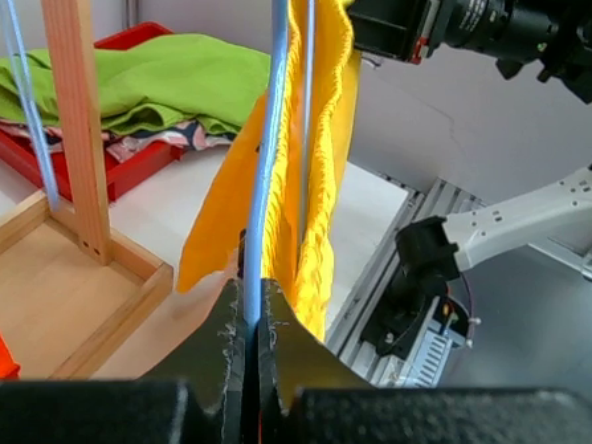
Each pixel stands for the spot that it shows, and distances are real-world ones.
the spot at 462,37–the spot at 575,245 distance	65.9 centimeters
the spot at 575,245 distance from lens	94.1 centimeters
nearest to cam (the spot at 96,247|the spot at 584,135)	The spot at 96,247
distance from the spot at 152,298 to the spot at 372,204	43.7 centimeters
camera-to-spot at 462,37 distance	42.1 centimeters
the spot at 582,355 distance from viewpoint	79.6 centimeters
